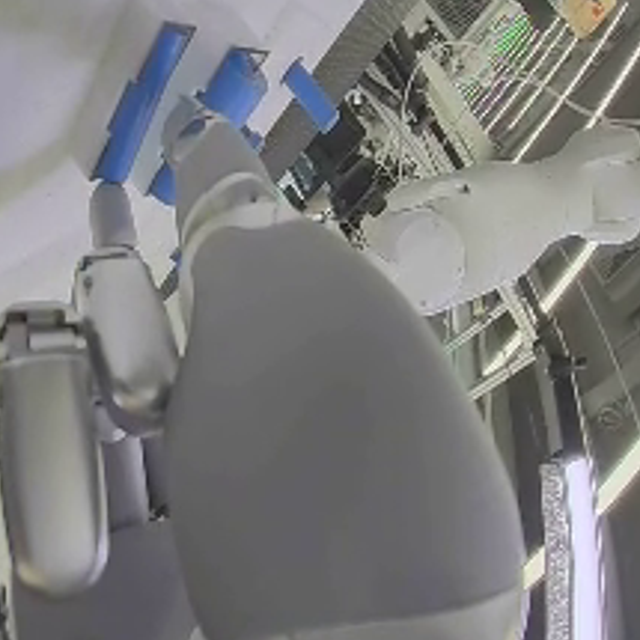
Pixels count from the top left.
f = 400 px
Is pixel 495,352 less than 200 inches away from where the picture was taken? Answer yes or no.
yes
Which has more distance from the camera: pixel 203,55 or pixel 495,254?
pixel 495,254
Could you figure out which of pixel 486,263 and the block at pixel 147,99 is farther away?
pixel 486,263
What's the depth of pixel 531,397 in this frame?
111.8 inches
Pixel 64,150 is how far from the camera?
4.5 inches
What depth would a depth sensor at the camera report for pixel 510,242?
16.6 inches
